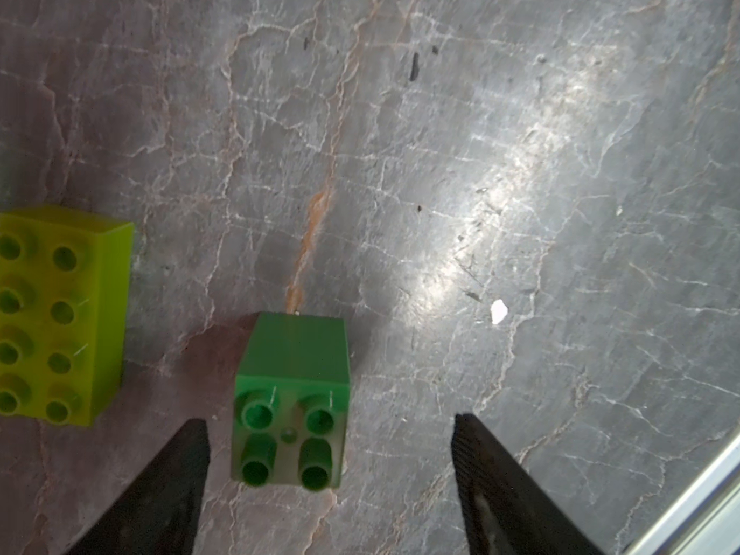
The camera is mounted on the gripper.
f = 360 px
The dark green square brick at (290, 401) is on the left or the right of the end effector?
Relative to the gripper, the dark green square brick at (290, 401) is on the left.
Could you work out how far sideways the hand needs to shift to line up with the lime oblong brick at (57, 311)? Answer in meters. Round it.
For the fingers to line up with the lime oblong brick at (57, 311), the hand should shift 0.08 m to the left.
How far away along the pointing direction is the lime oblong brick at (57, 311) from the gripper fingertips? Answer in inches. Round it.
For the fingertips to be even with the lime oblong brick at (57, 311), the arm must advance 1 in.
